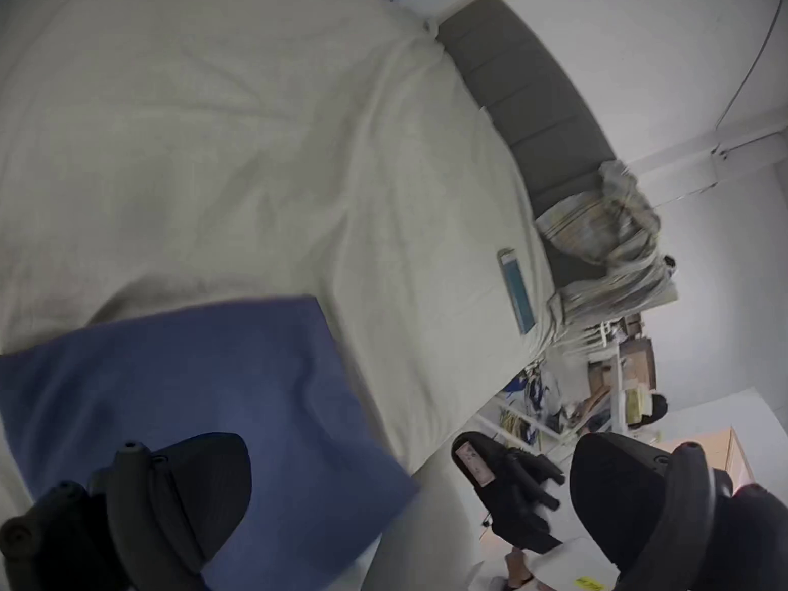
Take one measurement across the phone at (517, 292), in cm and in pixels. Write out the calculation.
Actual size: about 17.0 cm
Endpoints: (505, 248), (528, 331)
Size in pixels = sqrt((528 - 505)^2 + (331 - 248)^2) = 86 px
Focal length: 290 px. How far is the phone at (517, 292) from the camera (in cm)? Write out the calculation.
Distance from the camera = focal length * actual size / size in pixels = 290 * 17.0 / 86 = 57.3 cm
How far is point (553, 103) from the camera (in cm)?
60.5
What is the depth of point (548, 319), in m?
0.616
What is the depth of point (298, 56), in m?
0.256
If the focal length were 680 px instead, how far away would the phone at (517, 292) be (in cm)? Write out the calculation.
Distance from the camera = focal length * actual size / size in pixels = 680 * 17.0 / 86 = 134.4 cm
